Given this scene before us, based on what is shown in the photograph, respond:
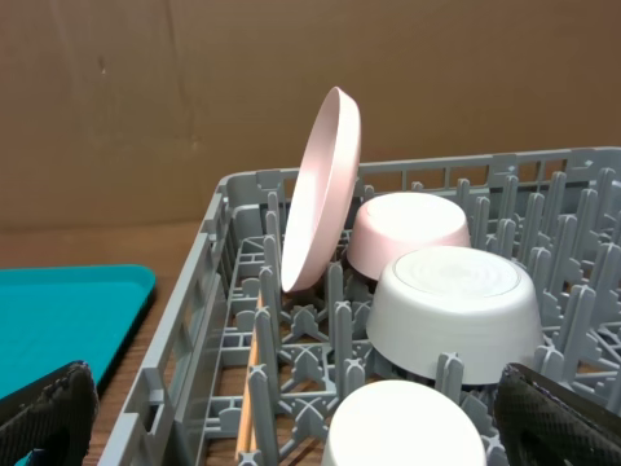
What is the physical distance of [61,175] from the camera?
0.599 metres

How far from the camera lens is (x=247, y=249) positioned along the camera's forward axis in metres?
0.507

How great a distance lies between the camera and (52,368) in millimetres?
361

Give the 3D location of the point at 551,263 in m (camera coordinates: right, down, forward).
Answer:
(0.230, 0.029, 0.407)

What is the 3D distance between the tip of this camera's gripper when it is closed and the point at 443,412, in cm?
9.7

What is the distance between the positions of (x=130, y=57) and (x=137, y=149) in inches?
4.79

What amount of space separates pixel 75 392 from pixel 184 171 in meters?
0.546

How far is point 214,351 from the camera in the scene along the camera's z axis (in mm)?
328

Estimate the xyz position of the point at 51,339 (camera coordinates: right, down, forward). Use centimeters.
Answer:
(-25.2, 10.4, 39.6)

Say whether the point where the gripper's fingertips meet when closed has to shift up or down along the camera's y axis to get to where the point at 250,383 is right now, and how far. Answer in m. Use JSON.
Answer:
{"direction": "down", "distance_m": 0.045}

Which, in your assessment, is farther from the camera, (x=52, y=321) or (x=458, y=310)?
(x=52, y=321)

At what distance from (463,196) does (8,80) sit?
1.963 ft

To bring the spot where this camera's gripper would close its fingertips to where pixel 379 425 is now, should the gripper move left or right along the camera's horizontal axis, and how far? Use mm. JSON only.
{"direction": "right", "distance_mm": 30}

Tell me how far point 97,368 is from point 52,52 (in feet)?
1.362

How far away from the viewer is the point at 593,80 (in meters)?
0.557

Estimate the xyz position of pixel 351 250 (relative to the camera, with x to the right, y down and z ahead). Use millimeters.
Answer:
(39, 17, 402)

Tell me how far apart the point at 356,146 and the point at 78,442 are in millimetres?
250

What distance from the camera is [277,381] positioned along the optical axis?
11.76 inches

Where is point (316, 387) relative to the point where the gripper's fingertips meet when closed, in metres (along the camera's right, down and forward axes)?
(0.008, 0.085, 0.231)

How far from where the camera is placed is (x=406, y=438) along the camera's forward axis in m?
0.155

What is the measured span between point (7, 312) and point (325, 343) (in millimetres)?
353

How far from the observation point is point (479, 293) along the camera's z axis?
0.847 feet

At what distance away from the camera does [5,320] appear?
0.428 m

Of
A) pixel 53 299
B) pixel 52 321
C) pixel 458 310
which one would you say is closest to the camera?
pixel 458 310

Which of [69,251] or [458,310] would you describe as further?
[69,251]

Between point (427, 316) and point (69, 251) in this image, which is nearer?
point (427, 316)

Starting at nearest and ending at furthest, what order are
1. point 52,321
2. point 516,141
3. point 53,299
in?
point 52,321 → point 53,299 → point 516,141
